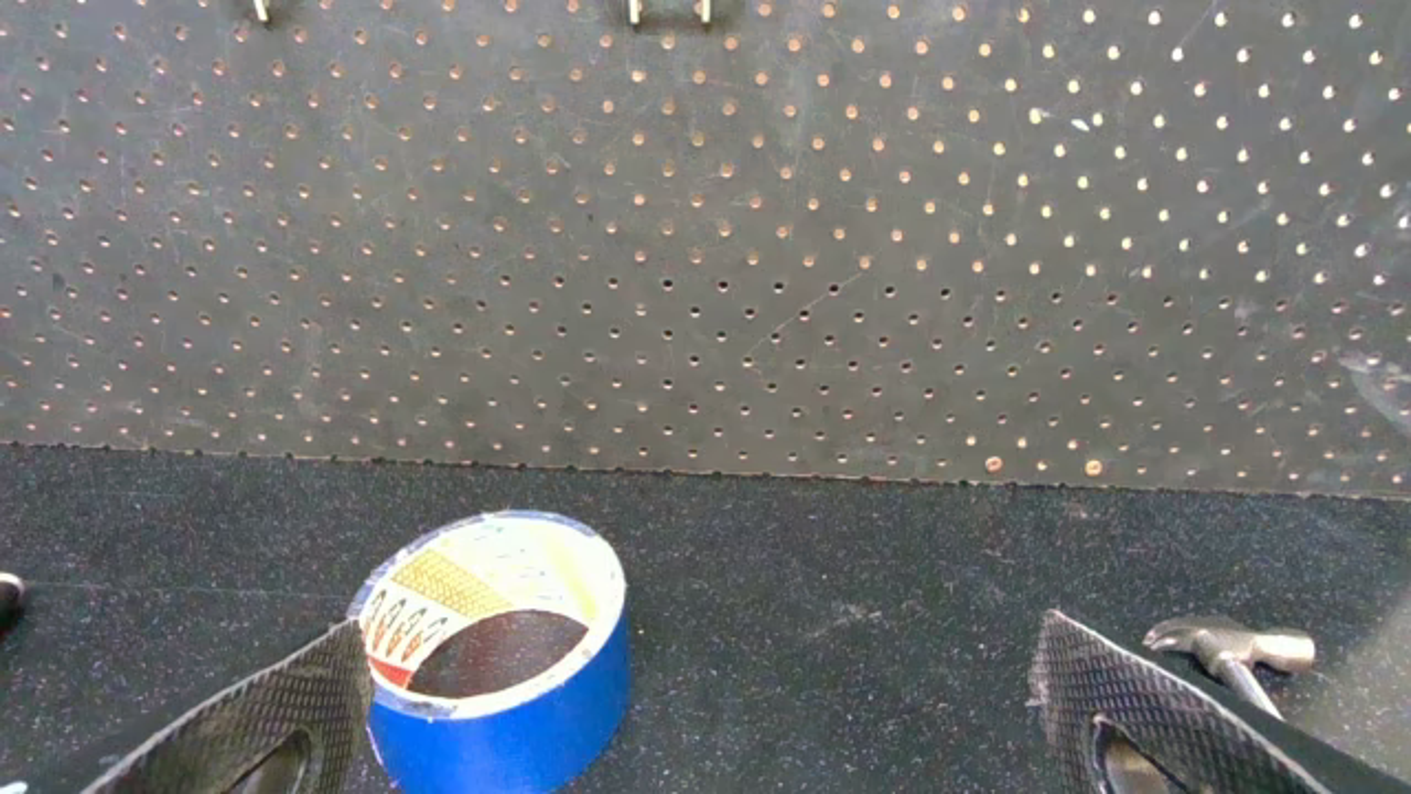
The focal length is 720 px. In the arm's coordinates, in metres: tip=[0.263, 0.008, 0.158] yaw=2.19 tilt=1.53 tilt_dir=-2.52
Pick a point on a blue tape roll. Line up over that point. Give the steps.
Blue tape roll: at (497, 651)
Where the gripper would land: below the image
Offset right in the image ≈ -0.078 m
Offset up in the image ≈ 0.121 m
Image right, in the arm's axes = (cos(yaw), sin(yaw)) = (cos(2.19), sin(2.19)) = (-0.580, 0.814)
Image up, in the arm's axes = (-sin(yaw), cos(yaw)) = (-0.814, -0.580)
Move = offset right × image right + offset up × image up = -0.078 × (-0.580, 0.814) + 0.121 × (-0.814, -0.580) = (-0.053, -0.134) m
Goal = tip + move = (0.263, 0.008) + (-0.053, -0.134) = (0.210, -0.126) m
Distance to move = √((-0.053)² + (-0.134)²) = 0.144 m
Lined up to begin with (within 0.02 m)? 0.144 ≥ 0.02, so no
